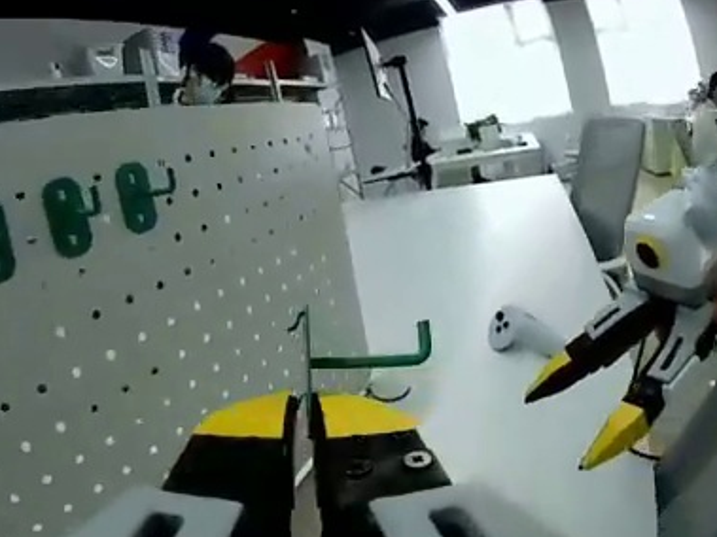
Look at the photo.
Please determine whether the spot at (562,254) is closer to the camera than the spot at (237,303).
No
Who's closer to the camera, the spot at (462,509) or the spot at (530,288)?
The spot at (462,509)
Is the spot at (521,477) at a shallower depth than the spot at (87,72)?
Yes
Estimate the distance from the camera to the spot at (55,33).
192 cm
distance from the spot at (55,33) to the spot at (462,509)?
335 cm
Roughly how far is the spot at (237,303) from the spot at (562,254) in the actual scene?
76 cm
